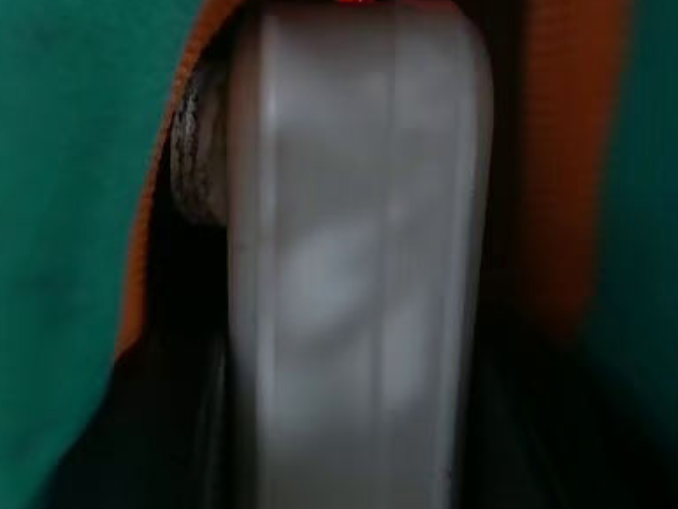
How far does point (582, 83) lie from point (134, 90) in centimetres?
4.6

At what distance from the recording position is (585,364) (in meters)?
0.077

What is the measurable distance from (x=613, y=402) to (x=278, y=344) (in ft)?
0.115

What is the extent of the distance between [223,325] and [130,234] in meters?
0.017

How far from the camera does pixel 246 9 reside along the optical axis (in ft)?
0.235

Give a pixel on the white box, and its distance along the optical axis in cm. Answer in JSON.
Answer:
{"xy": [352, 357], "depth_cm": 7.2}

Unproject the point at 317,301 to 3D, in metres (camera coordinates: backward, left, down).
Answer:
(-0.071, 0.002, 0.005)

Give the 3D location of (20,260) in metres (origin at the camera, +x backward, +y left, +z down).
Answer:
(-0.059, 0.028, 0.001)

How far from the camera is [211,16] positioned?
0.066 m

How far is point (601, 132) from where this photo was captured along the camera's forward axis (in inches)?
2.95

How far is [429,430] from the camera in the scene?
0.074 m

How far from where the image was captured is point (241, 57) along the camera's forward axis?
0.231 ft

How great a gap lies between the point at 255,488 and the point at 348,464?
0.42 inches

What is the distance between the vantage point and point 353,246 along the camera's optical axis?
7.1 centimetres

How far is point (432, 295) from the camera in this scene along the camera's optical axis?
72mm
